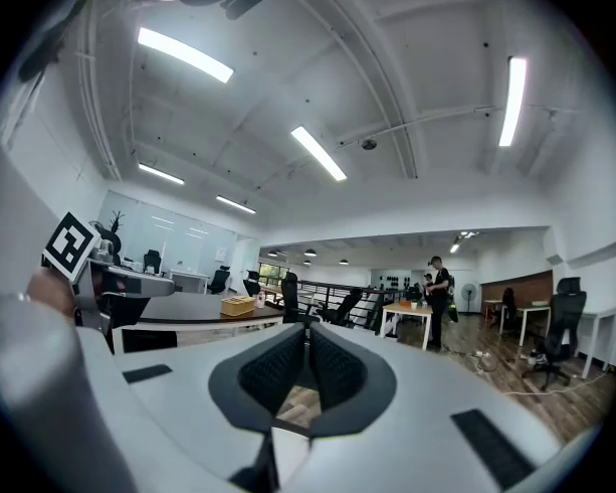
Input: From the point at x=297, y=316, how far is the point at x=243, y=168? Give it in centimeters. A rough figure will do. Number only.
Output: 387
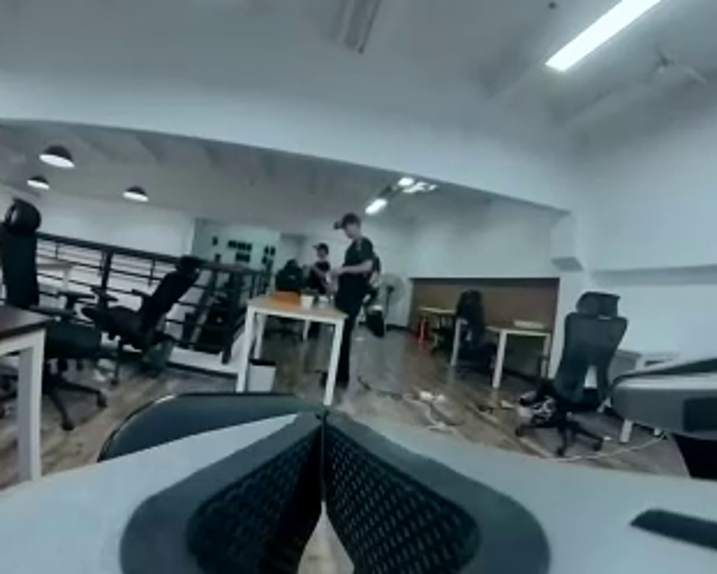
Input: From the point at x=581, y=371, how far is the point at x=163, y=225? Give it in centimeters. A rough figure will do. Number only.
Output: 511
